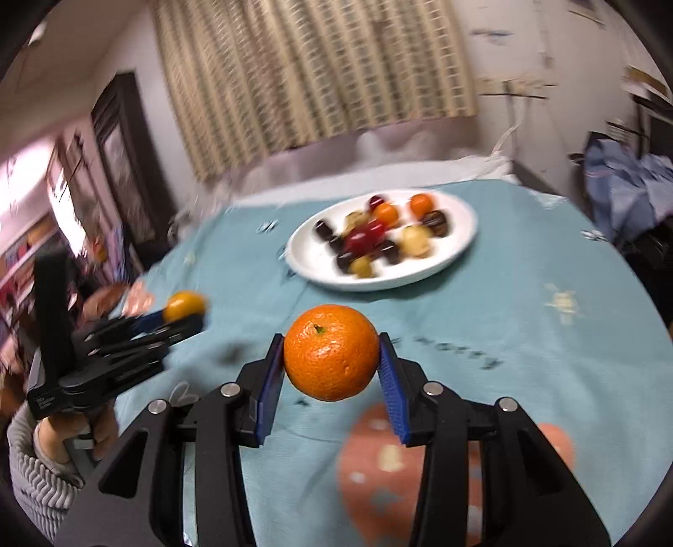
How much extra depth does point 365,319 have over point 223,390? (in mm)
40 mm
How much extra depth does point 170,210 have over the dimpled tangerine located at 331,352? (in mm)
1364 mm
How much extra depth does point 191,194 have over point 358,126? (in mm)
487 mm
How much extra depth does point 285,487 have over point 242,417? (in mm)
62 mm
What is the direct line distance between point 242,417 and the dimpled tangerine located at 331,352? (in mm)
43 mm
